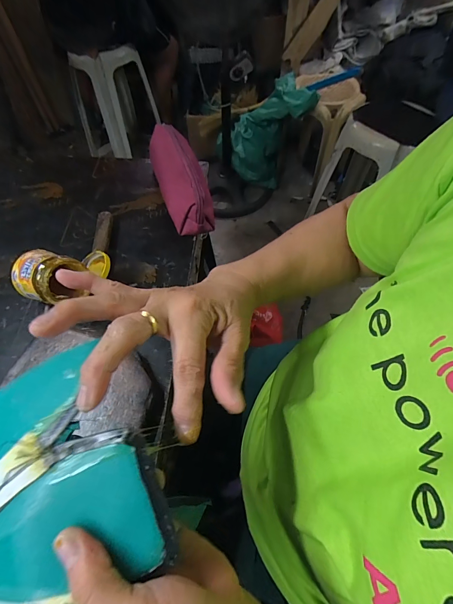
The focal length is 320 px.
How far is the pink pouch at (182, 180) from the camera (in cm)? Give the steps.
Edges: (162, 124), (200, 234)
True span ≈ 19.0 cm
Apparent span = √((200 − 162)² + (234 − 124)²) = 116 px
Depth = focal length × true span ÷ apparent span = 320 × 19.0 ÷ 116 = 52.4 cm
